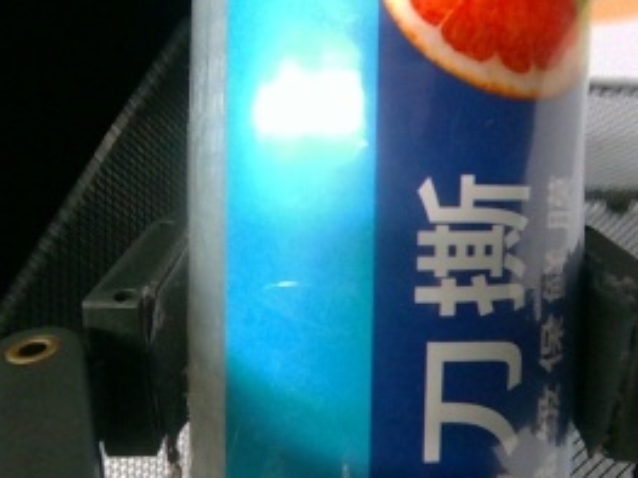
The point at (340, 345) is at a depth of six centimetres.
From the lens, the point at (411, 282) is about six centimetres away.
The point at (394, 175) sits six centimetres from the camera.
The camera depth at the point at (345, 476) is six centimetres.
The picture puts the point at (377, 435) at a depth of six centimetres.
Measured from the camera, the point at (382, 292) is six centimetres away.
The picture puts the point at (520, 323) at a depth of six centimetres.
